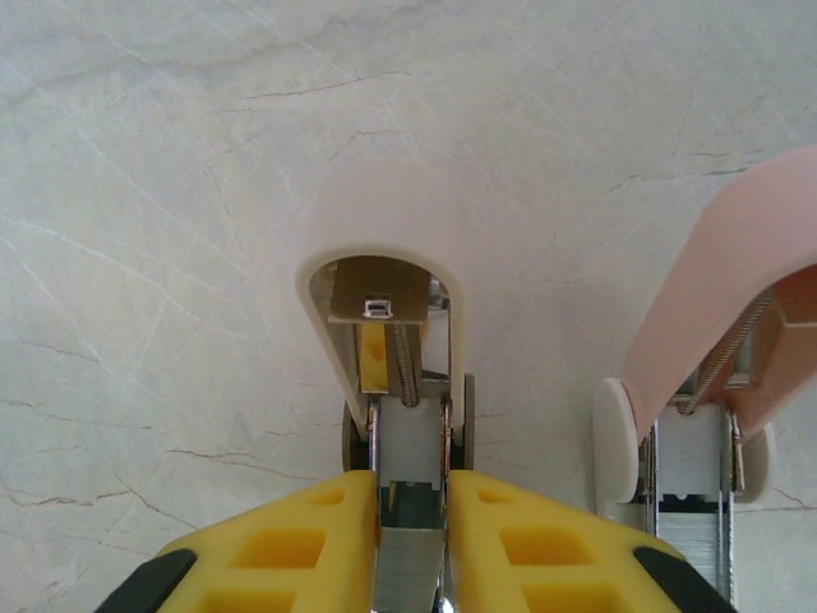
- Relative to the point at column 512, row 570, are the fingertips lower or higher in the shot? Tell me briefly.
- In the shot, the fingertips appear higher than the point at column 512, row 570.
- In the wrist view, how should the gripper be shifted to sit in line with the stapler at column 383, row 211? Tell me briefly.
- Move the gripper 0.4 cm to the left and 5.7 cm up.
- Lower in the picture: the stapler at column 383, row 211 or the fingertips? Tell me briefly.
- The fingertips are lower in the picture.
